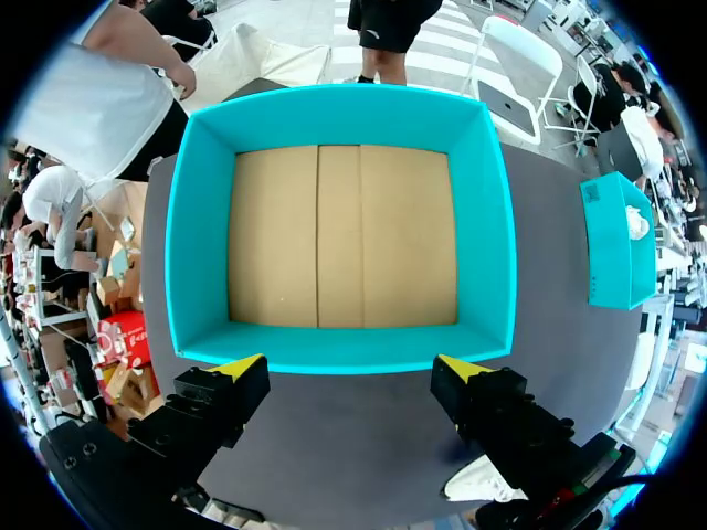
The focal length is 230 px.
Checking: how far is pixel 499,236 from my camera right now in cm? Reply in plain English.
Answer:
21.9 centimetres, roughly.
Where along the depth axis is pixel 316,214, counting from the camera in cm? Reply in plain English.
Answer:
It's roughly 33.1 centimetres from the lens.
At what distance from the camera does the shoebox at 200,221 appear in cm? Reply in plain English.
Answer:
About 25.6 centimetres from the camera.
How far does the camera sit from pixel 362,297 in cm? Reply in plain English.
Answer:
I'd say 33.2 centimetres.
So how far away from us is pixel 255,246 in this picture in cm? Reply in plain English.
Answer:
33.1 centimetres or so.
